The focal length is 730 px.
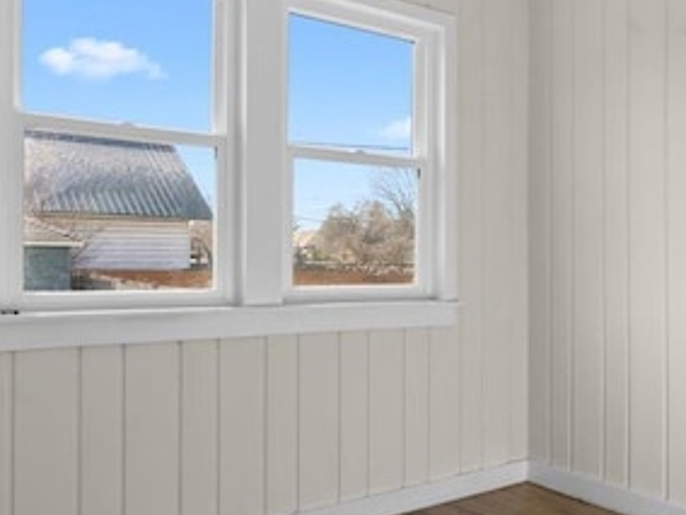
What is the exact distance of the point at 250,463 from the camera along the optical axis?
9.74 ft

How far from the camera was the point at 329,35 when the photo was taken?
10.9ft

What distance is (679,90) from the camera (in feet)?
9.73

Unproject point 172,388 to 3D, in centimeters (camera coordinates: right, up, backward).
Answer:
(-62, -49, -281)

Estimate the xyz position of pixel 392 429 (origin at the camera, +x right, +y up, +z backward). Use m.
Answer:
(0.24, -0.80, -3.34)

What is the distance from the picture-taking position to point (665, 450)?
9.88 ft

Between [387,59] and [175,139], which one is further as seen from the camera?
[387,59]

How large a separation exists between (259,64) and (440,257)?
124 centimetres

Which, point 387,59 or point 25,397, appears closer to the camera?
point 25,397

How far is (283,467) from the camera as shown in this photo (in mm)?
3045

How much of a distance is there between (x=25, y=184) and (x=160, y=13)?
2.71ft

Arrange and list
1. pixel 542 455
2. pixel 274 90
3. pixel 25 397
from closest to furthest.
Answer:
1. pixel 25 397
2. pixel 274 90
3. pixel 542 455

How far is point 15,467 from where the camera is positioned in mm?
2539

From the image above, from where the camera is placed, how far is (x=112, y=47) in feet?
9.28

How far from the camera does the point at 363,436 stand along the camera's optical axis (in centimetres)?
326

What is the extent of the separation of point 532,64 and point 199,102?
1.79 meters

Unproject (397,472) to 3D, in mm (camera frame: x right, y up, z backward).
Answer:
(266, -1001, -3352)

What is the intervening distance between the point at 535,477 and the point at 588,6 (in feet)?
7.88

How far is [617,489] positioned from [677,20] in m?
2.12

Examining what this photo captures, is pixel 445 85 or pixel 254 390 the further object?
pixel 445 85

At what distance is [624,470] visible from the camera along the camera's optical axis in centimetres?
321

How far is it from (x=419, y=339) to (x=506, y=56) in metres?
1.55

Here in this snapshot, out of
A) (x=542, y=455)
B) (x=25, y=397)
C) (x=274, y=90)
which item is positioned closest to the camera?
(x=25, y=397)
